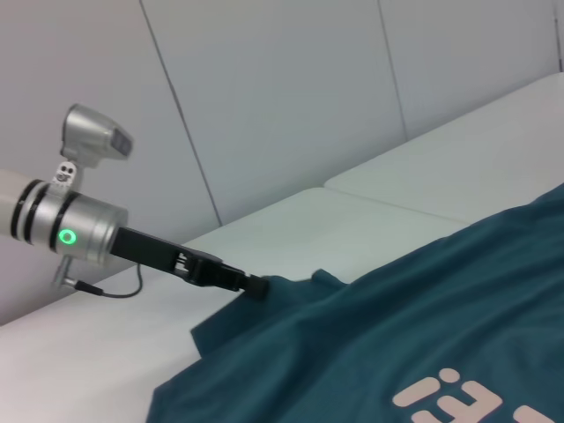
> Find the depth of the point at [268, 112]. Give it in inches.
about 35.0 in
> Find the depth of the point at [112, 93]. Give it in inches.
about 30.9 in
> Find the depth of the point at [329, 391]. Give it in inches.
about 15.9 in
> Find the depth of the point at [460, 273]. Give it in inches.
about 19.6 in
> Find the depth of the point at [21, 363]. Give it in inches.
about 24.2 in
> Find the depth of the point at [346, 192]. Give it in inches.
about 32.5 in
